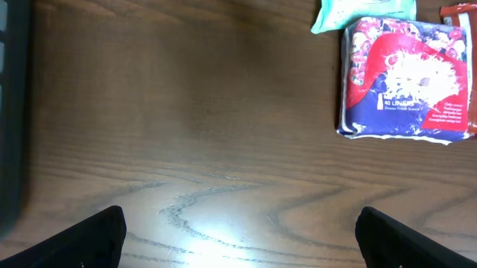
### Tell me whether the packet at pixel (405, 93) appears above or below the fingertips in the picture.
above

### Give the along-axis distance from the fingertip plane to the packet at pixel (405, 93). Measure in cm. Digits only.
16.5

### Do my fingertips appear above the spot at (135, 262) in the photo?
yes

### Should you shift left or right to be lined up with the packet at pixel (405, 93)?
right

